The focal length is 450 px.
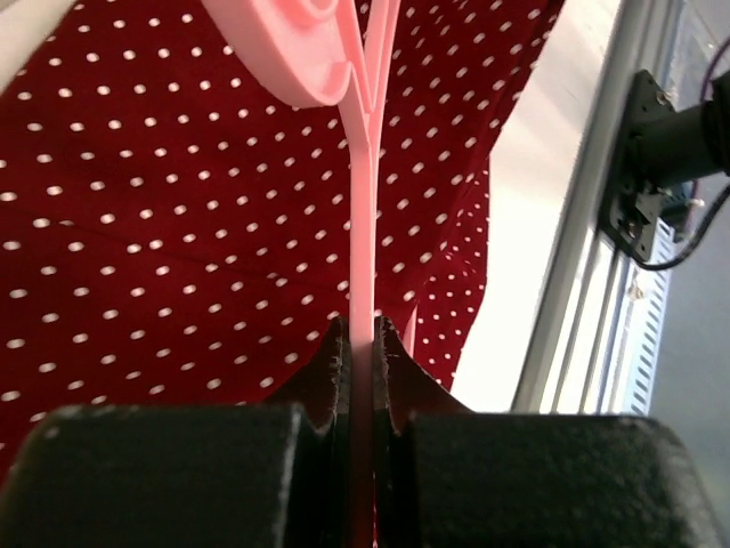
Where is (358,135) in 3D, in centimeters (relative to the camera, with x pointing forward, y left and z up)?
(12.1, 0.3, 3.9)

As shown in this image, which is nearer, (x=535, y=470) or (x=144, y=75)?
(x=535, y=470)

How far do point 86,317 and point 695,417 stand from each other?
1.660 feet

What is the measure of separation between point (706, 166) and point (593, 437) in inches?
17.52

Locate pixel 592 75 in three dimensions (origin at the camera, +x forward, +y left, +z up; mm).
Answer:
(415, -210, 189)

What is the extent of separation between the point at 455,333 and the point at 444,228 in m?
0.07

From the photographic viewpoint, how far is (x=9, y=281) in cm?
16.3

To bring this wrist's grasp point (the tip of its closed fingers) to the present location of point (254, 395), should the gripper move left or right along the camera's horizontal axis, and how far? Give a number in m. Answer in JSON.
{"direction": "left", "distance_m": 0.049}

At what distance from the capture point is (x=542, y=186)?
350mm

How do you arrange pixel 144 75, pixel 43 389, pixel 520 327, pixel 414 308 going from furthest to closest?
pixel 520 327 → pixel 414 308 → pixel 144 75 → pixel 43 389

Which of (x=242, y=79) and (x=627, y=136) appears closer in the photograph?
(x=242, y=79)

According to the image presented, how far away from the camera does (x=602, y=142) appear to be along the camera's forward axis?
0.41 m

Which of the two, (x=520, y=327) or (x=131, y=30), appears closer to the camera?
(x=131, y=30)

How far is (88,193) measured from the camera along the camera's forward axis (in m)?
0.18

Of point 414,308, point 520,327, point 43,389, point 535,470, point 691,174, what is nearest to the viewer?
point 535,470

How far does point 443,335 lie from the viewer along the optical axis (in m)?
0.26

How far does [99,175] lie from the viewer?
183mm

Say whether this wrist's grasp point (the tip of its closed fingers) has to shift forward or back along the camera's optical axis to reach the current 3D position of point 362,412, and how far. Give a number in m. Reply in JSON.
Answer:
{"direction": "back", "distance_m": 0.052}

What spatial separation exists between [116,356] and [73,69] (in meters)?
0.12

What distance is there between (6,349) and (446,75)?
238mm

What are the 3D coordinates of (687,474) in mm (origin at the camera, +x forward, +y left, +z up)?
(32, -23, -14)

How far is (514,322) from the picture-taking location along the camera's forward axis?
311mm

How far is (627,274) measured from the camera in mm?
395

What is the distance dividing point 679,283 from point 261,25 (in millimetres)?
503

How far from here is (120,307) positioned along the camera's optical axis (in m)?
0.18

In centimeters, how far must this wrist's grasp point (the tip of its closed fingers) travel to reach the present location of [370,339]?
2.9

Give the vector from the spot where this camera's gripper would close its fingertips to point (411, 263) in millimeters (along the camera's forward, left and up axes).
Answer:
(85, -24, 25)
